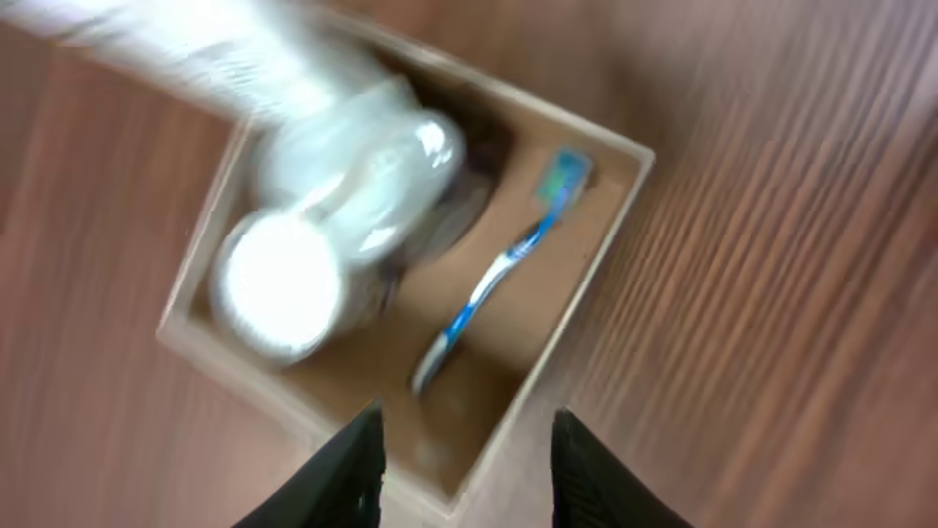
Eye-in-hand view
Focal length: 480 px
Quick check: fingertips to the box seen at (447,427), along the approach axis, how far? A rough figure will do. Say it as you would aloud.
Seven inches
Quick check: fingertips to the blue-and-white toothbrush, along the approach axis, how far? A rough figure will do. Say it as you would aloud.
Eight inches
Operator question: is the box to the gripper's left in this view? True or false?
True
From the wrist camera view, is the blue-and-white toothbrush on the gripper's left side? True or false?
False
